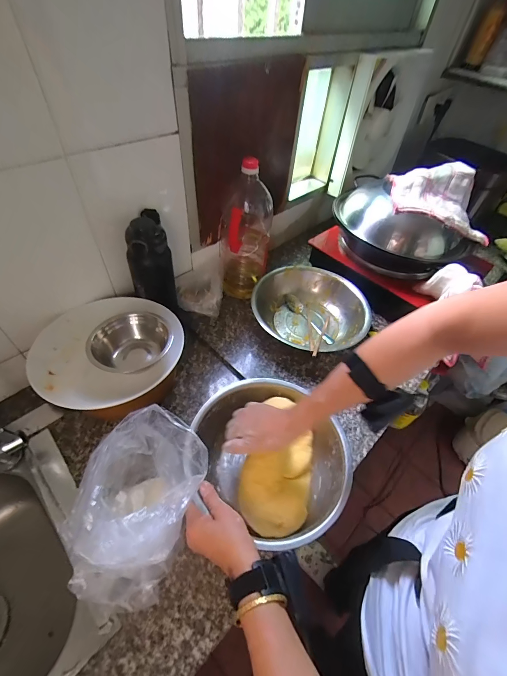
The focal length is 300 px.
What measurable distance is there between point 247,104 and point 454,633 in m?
0.774

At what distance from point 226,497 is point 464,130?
1496mm

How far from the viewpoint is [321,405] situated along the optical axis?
402 mm

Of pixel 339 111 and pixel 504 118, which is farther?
pixel 504 118

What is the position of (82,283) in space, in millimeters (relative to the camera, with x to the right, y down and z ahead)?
(-344, -110, 613)

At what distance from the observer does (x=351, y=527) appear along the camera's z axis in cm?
111.4

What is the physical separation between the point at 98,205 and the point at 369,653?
2.372ft

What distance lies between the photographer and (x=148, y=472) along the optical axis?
50.8 centimetres

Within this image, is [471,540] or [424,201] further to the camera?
[424,201]

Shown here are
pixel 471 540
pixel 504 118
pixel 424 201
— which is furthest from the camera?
pixel 504 118

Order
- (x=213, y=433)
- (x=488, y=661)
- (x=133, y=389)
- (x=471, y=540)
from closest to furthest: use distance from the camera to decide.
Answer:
(x=488, y=661), (x=471, y=540), (x=133, y=389), (x=213, y=433)

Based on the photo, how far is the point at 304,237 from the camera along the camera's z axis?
3.460 feet

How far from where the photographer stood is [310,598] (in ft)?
3.264

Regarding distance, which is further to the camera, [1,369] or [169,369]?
[1,369]

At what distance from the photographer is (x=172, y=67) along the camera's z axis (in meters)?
0.481

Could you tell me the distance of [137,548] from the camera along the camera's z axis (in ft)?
1.138

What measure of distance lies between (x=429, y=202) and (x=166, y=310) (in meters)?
0.640

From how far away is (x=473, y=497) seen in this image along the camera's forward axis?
7.86 inches

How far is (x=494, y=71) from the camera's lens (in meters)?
1.042

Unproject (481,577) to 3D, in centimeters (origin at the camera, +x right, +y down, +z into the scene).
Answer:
(12.5, 13.1, 16.7)

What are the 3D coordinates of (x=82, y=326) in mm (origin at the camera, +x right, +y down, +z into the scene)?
(-323, -21, 576)

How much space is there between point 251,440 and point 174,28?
613 millimetres

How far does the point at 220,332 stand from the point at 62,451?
392 mm
